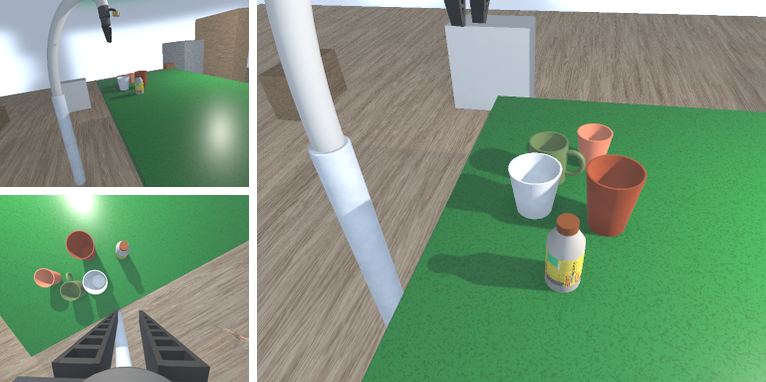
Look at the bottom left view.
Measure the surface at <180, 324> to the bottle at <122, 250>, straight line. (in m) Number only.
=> 1.489
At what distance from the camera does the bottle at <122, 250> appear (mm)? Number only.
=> 348
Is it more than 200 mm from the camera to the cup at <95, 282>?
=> yes
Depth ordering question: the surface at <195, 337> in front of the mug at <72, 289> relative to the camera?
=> no
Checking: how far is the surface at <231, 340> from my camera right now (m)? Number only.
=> 1.551
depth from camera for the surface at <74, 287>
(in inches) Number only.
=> 17.8
